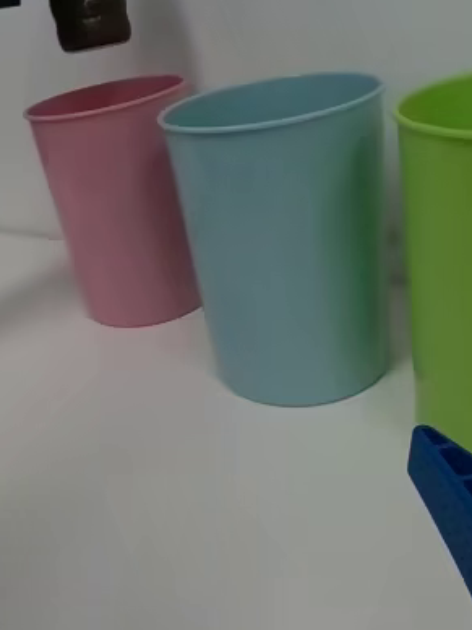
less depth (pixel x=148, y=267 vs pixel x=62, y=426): pixel x=62, y=426
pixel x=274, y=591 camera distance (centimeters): 35
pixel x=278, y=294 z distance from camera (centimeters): 43
